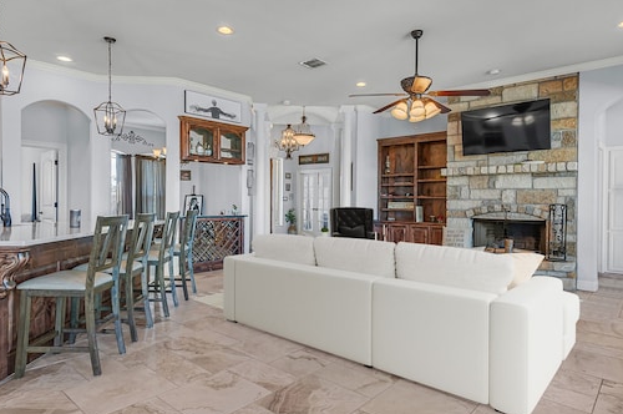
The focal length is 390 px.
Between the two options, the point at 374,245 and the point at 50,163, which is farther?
the point at 50,163

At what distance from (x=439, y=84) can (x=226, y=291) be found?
14.1 ft

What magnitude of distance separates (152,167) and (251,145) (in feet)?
9.36

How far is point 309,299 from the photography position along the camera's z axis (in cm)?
291

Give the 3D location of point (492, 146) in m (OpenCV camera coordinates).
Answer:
(2.63, -0.88, 5.59)

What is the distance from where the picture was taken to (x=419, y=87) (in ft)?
12.6

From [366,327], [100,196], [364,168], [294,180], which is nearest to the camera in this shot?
[366,327]

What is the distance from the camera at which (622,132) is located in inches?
226

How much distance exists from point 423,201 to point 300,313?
496 centimetres

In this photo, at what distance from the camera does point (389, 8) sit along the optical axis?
3.46 meters

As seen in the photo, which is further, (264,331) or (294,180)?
(294,180)

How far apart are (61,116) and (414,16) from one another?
5.81 m

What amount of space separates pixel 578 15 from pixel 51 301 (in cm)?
511

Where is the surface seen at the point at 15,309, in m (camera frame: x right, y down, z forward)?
(-1.89, 0.66, 2.59)

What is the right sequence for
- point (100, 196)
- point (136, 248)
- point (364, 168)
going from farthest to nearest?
point (364, 168) > point (100, 196) > point (136, 248)

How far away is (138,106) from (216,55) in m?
1.72

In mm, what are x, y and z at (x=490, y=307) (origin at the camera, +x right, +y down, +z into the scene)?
(957, 536, 2063)

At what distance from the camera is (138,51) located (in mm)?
4623

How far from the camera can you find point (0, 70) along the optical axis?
275 cm

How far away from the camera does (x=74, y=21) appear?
12.6 feet

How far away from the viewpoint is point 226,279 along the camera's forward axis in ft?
11.7

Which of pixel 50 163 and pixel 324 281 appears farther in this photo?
pixel 50 163

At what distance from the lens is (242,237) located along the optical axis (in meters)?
6.57
